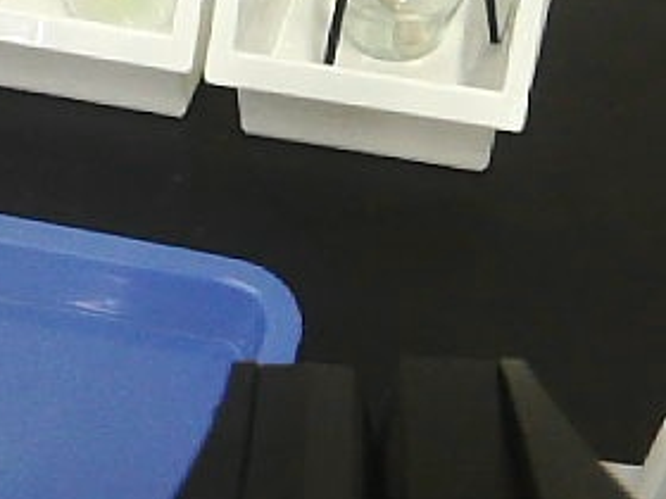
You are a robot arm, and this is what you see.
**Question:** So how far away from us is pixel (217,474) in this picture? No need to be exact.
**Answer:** Roughly 10 cm

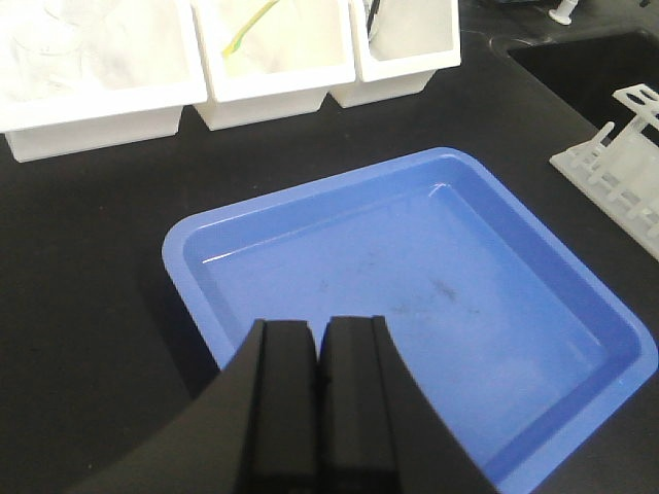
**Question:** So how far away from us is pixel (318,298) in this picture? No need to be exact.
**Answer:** Roughly 39 cm

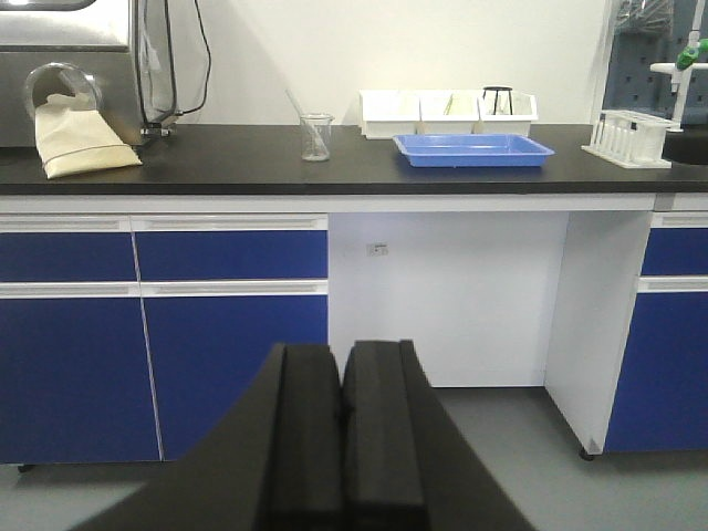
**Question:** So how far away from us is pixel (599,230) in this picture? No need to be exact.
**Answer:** Roughly 131 cm

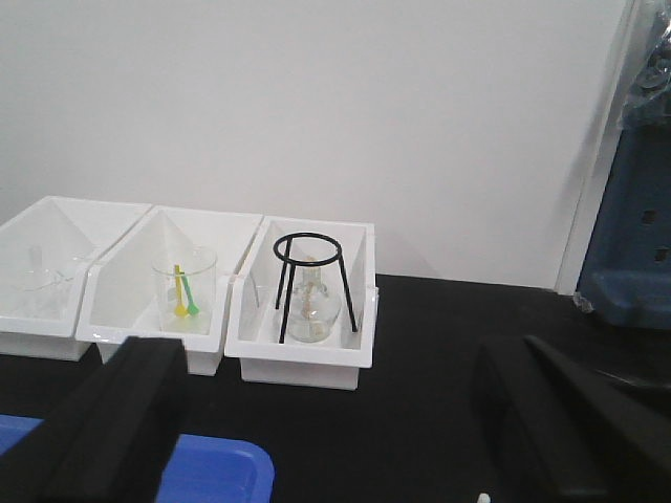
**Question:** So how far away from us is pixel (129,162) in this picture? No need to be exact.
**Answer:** Roughly 78 cm

